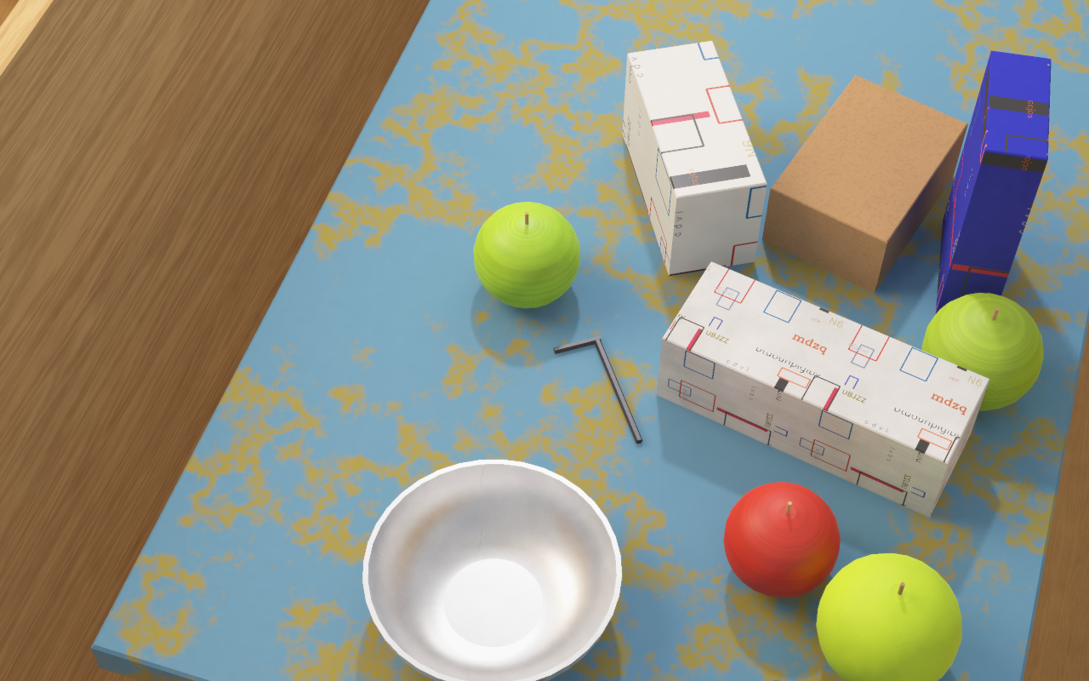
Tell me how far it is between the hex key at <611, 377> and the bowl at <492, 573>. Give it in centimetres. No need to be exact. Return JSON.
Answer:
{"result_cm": 16}
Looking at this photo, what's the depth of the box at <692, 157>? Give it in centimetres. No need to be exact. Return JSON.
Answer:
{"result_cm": 118}
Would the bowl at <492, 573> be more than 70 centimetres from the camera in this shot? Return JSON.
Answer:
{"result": true}
